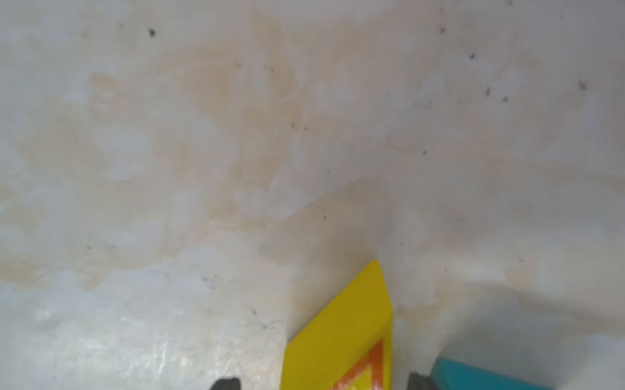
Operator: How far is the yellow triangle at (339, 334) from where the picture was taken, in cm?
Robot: That's 11.2 cm.
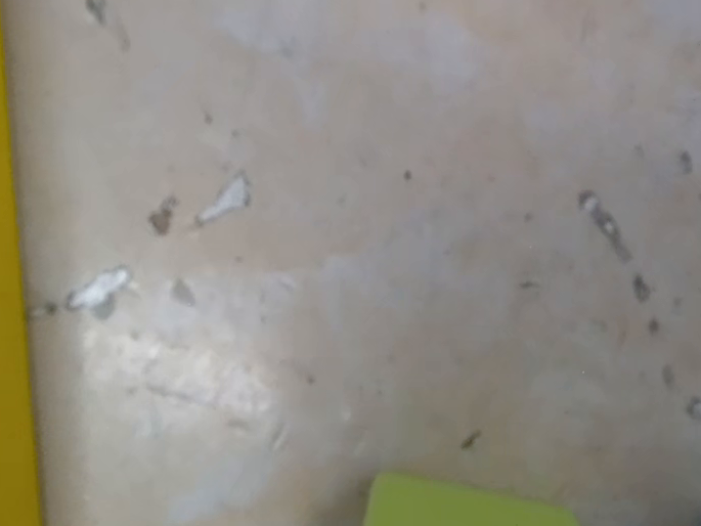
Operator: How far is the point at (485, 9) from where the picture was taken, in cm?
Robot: That's 8.2 cm.
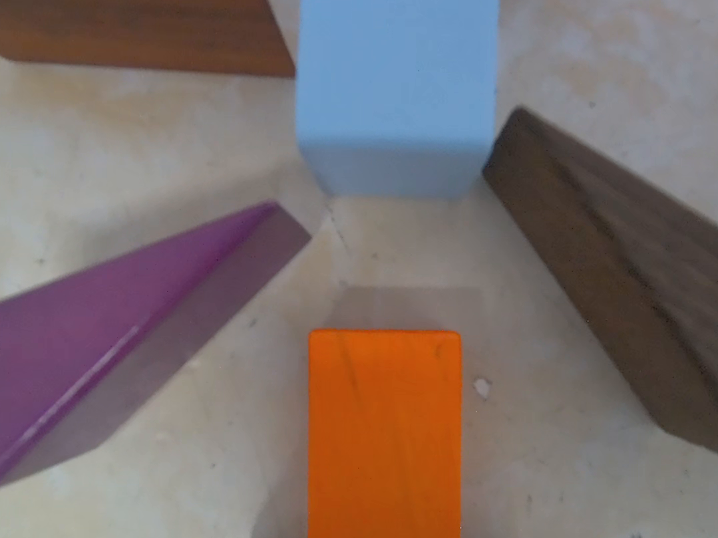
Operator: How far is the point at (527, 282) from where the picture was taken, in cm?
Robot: That's 9.2 cm.
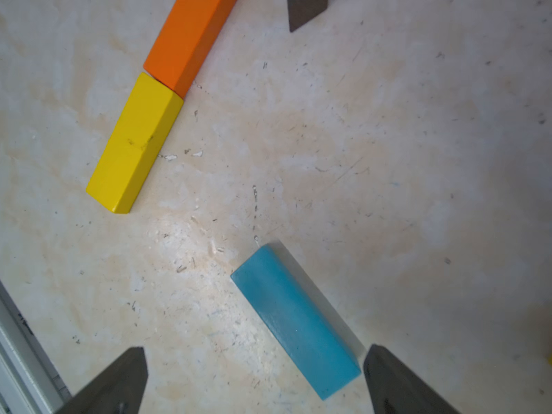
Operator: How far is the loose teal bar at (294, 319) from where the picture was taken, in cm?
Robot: That's 13.7 cm.
